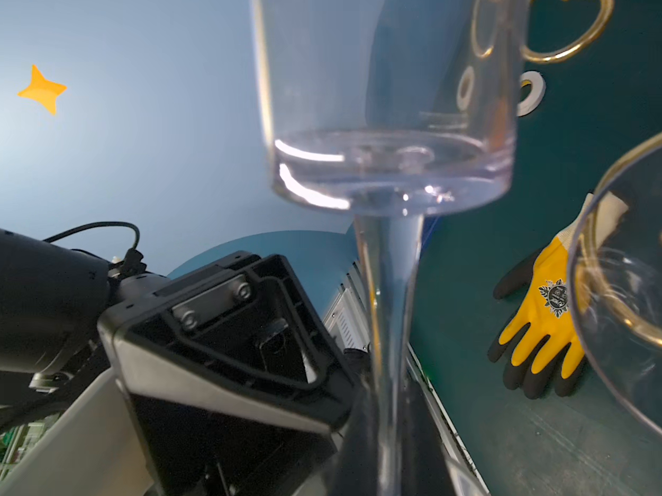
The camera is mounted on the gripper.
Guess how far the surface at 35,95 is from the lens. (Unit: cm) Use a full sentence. The depth of the surface at 35,95 is 57.3 centimetres.
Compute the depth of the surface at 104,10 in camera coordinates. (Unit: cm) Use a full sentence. From the viewpoint of this photo, the surface at 104,10 is 53.1 centimetres away.
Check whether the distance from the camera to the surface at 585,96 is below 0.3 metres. nope
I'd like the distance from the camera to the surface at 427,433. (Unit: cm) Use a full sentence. The surface at 427,433 has a depth from the camera of 7.8 centimetres.
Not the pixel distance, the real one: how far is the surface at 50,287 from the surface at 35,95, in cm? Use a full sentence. Between the surface at 50,287 and the surface at 35,95, the distance is 55.0 centimetres.
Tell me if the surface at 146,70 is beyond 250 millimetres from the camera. yep
